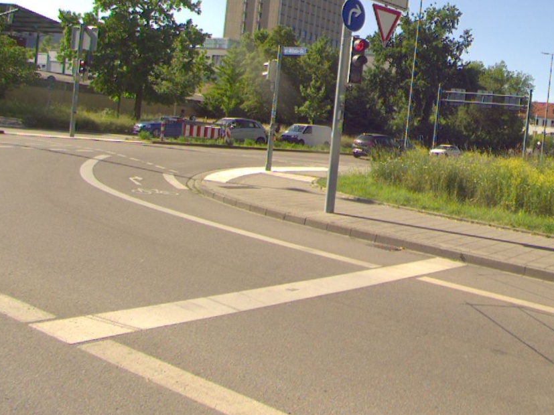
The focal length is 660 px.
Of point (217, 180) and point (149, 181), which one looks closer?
point (149, 181)

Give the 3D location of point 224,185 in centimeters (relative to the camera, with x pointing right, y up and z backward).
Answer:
(-114, 52, -1591)

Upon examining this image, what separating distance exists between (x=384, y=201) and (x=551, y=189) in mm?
3569

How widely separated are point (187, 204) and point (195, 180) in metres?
4.22

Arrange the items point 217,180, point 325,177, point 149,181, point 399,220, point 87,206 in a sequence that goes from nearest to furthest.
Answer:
point 87,206 → point 399,220 → point 149,181 → point 217,180 → point 325,177

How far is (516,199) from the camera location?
13449mm

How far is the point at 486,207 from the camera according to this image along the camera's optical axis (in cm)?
1384

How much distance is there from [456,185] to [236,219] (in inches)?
227

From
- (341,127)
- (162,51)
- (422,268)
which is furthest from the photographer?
(341,127)

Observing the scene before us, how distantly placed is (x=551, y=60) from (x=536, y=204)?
62.5m

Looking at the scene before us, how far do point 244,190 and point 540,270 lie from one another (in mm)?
7624

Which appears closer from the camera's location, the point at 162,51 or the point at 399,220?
the point at 399,220

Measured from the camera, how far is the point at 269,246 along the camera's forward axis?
9114 mm

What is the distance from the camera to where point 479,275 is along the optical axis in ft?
27.6

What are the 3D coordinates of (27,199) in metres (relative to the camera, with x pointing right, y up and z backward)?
(-3.77, 0.15, -11.23)

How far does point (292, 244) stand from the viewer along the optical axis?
9535 mm

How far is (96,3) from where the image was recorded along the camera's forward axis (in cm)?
5860

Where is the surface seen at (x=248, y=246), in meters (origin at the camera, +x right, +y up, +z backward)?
(-0.34, -0.48, -9.00)

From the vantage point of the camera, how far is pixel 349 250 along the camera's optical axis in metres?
9.53

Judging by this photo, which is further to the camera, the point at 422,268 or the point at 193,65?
the point at 193,65

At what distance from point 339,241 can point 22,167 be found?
28.0 ft

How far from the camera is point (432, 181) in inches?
589

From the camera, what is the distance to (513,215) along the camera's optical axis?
13.1 m
